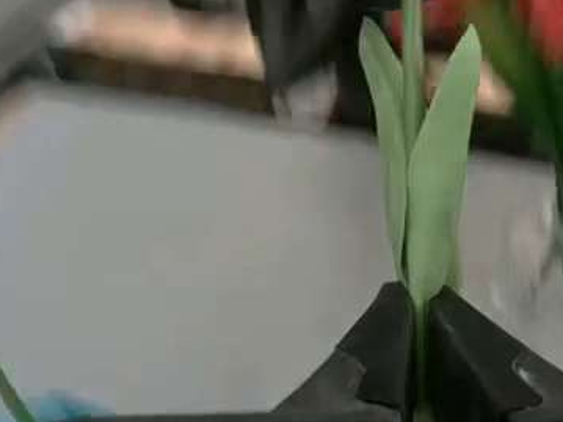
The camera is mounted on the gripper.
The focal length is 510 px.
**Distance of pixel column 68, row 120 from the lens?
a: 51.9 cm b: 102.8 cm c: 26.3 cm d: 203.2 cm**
a

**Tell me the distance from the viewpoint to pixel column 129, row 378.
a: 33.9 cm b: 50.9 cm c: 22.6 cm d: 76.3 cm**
a

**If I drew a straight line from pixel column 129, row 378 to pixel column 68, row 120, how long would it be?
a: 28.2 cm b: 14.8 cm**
a

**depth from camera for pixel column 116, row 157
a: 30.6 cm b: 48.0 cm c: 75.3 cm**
b

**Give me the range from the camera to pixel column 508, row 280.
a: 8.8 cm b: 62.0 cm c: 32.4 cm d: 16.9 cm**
c

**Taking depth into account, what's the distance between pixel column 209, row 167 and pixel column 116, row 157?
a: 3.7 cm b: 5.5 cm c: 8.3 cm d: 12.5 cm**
c

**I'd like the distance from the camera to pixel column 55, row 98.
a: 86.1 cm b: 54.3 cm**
b

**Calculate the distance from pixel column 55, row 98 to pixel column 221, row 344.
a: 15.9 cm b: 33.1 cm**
b

